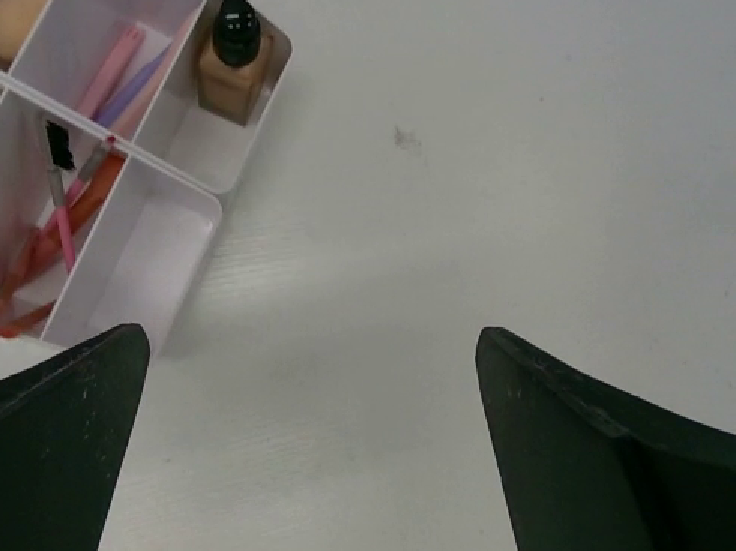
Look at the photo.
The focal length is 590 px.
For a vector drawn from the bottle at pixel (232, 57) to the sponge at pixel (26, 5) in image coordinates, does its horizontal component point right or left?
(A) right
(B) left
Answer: (B)
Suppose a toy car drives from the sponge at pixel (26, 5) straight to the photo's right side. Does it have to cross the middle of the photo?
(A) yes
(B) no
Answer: (A)
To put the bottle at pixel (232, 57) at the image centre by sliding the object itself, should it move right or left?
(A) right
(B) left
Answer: (A)
